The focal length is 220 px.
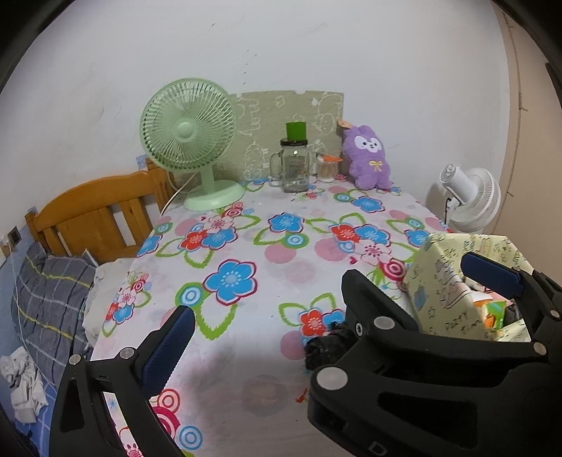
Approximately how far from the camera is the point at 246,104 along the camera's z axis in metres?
0.526

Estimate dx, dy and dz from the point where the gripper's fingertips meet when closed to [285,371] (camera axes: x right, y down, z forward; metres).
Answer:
(0.003, 0.098, 0.071)

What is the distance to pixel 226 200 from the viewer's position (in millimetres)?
522

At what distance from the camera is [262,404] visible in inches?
6.74

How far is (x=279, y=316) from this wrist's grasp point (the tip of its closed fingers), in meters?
0.141

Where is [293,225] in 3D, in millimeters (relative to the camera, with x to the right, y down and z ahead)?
(21, -39, 429)

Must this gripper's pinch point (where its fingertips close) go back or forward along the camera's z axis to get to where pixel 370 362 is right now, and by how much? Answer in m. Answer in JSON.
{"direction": "back", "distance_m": 0.077}

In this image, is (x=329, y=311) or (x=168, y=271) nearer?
(x=329, y=311)

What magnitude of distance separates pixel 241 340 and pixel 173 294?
0.135m

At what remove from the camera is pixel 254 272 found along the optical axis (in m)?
0.327

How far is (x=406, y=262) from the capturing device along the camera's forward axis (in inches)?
12.73

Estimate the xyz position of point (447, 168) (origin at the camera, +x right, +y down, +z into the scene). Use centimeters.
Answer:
(62.1, -29.2, 60.5)

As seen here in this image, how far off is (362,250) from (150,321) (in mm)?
354

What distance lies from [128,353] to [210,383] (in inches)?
6.41

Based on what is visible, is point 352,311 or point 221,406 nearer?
point 352,311

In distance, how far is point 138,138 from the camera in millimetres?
509

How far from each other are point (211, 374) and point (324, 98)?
2.320ft

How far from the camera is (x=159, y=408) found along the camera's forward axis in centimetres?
15.4

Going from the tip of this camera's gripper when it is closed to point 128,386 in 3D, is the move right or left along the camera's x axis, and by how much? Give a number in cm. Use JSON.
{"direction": "left", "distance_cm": 5.1}

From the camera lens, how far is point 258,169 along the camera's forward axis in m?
0.650

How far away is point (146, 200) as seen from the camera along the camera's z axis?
2.060 ft

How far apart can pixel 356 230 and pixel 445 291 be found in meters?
0.250

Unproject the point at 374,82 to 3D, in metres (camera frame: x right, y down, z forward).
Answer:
(0.294, -0.529, 0.506)

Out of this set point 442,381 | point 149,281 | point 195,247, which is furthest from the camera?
point 195,247

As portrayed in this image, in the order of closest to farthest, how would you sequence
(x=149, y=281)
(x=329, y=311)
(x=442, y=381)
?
(x=442, y=381), (x=329, y=311), (x=149, y=281)

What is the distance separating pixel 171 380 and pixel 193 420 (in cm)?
5.5

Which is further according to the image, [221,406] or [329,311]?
[329,311]
